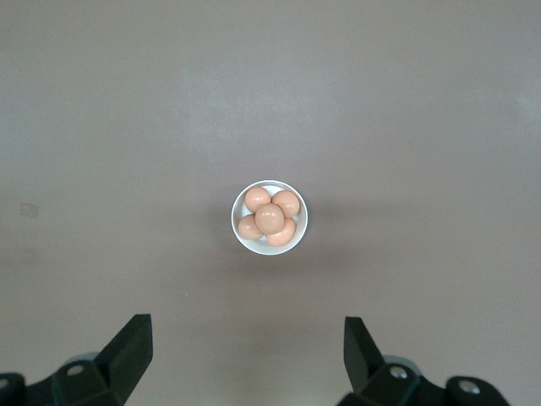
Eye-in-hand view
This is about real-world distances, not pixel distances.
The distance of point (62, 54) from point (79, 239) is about 305 mm.
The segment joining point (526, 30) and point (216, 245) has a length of 615 mm.
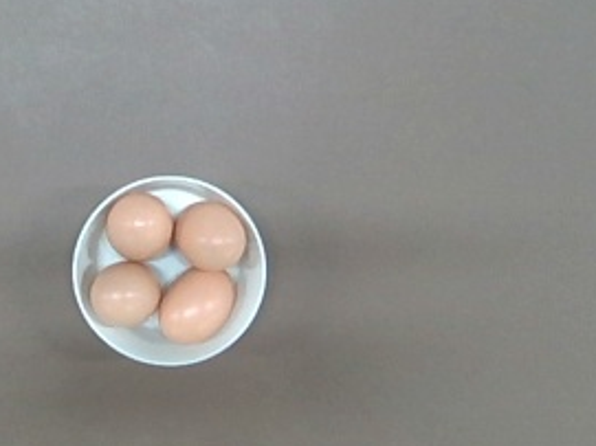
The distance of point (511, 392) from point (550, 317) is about 59 mm.
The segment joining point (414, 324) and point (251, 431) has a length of 134 mm.
